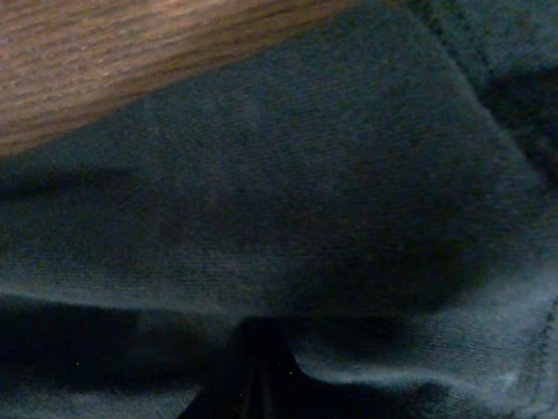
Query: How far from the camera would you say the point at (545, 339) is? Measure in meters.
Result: 0.082 meters
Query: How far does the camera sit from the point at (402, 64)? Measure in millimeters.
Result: 71 millimeters
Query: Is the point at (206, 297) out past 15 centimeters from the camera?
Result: No
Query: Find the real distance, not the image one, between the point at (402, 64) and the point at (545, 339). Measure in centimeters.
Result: 6.5 centimeters
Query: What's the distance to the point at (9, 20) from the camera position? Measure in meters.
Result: 0.084 meters
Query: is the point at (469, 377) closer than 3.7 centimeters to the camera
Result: No
